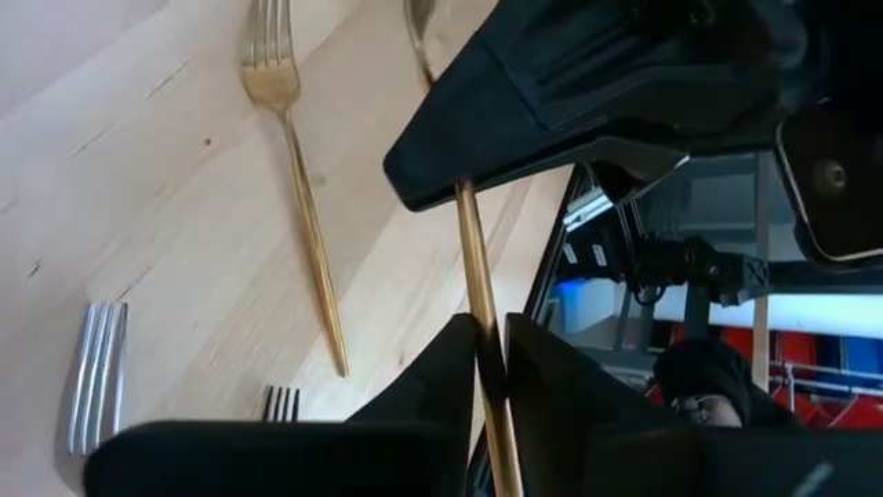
The fingertips would draw level with the gold fork at (x=271, y=80) after a forward move of 108 millimetres.
The left-right offset of the gold fork at (x=271, y=80) with respect to the end effector is 86 millimetres left.
